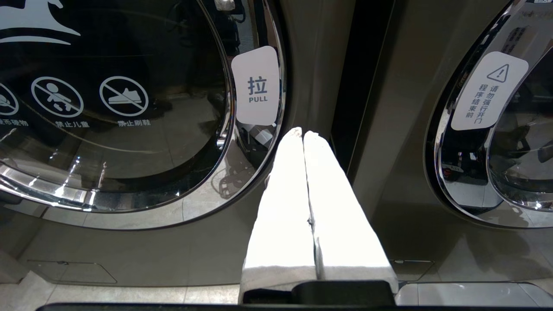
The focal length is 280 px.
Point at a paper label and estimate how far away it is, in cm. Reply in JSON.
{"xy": [500, 71], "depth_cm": 30.6}
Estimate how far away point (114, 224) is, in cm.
48.6
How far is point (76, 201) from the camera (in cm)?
45.3
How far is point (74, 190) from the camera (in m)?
0.447
